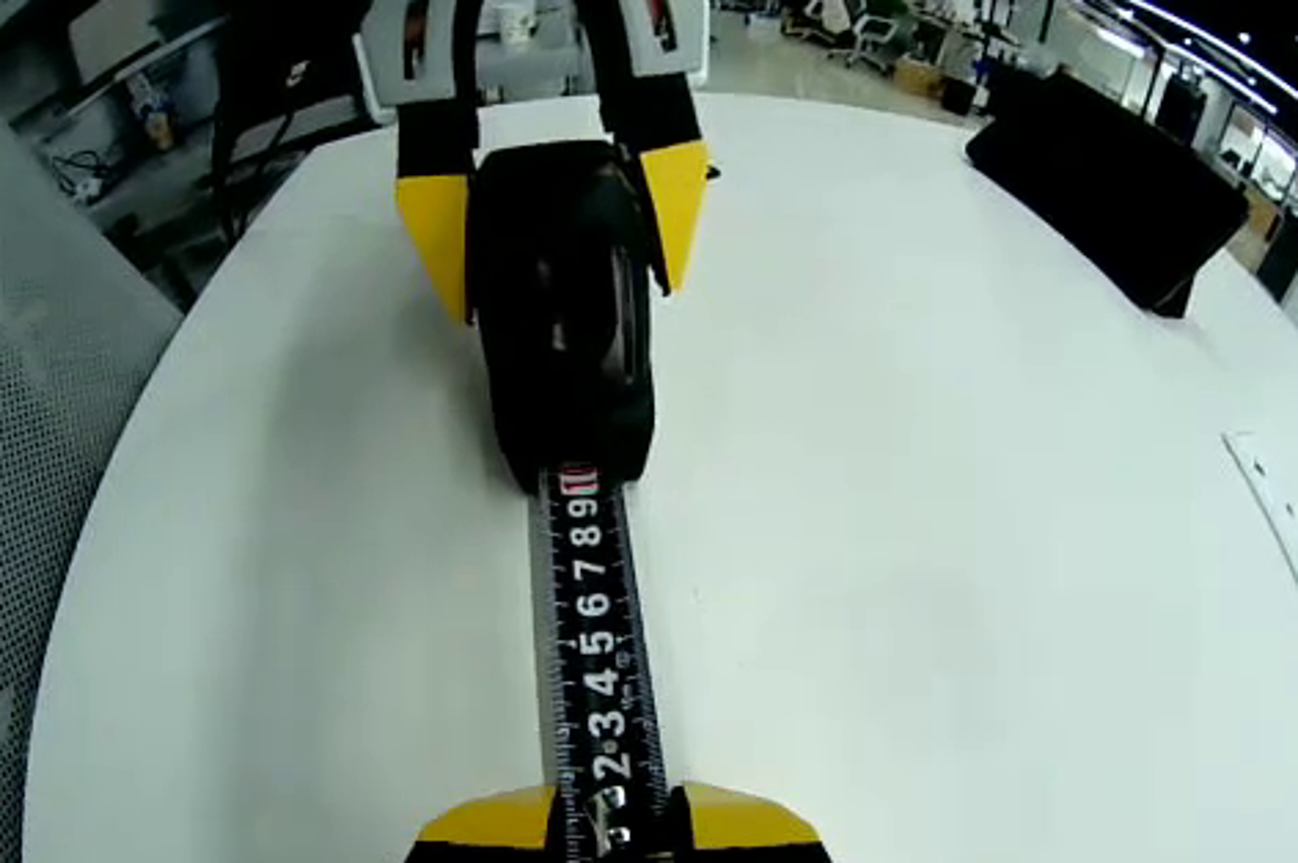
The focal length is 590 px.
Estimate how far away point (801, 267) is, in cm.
24.3
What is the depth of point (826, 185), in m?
0.30
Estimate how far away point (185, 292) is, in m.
1.16
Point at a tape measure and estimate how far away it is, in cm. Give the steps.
Location: (595, 649)
Endpoints: (547, 671), (648, 658)
Size in the image = sqrt((648 - 547)^2 + (671 - 658)^2) = 102 px
True size: about 2.3 cm
Depth = focal length * true size / size in the image = 590 * 2.3 / 102 = 13.3 cm
